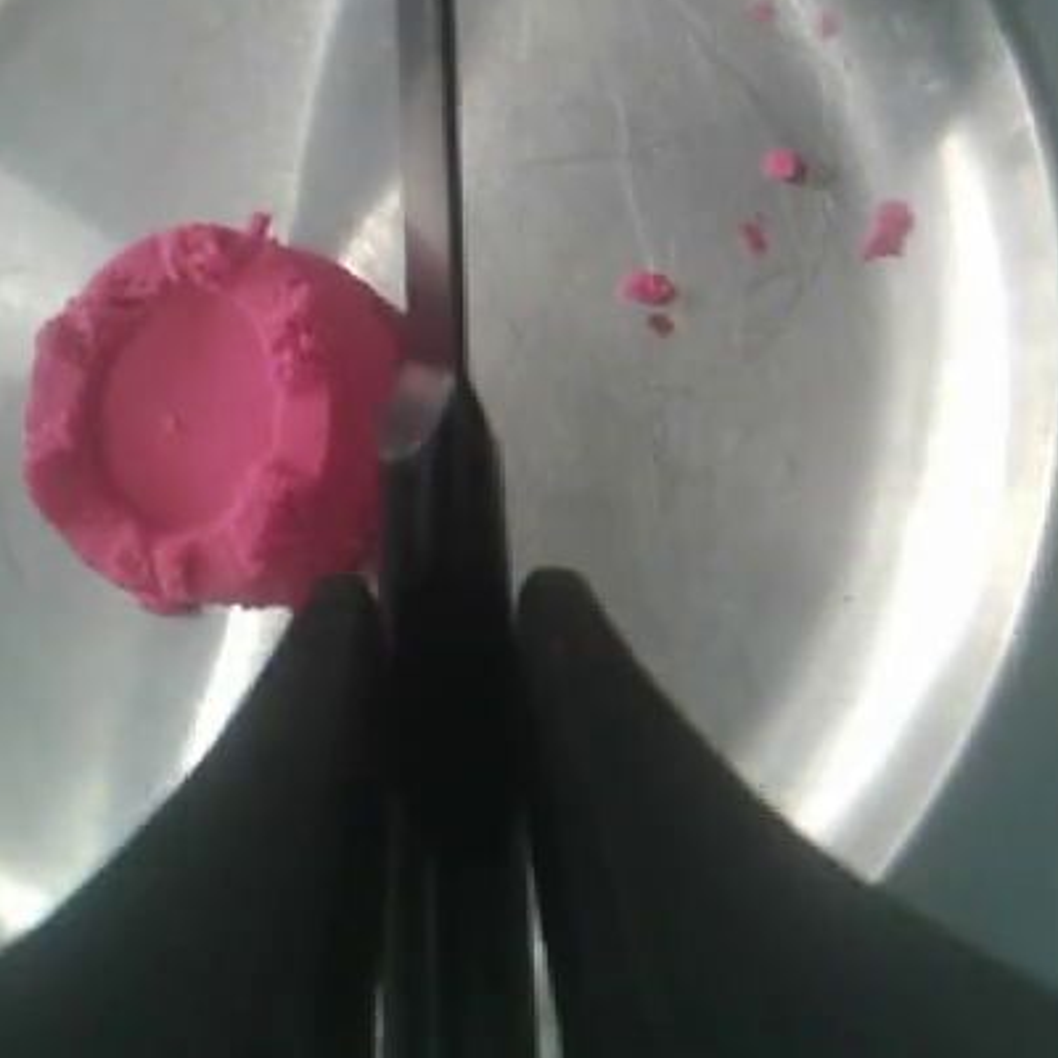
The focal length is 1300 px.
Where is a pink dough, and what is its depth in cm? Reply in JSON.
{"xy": [212, 379], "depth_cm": 22.1}
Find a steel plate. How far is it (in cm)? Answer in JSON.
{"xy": [112, 33], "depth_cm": 27.5}
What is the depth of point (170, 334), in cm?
22.7
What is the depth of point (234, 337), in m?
0.22
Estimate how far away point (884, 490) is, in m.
0.20
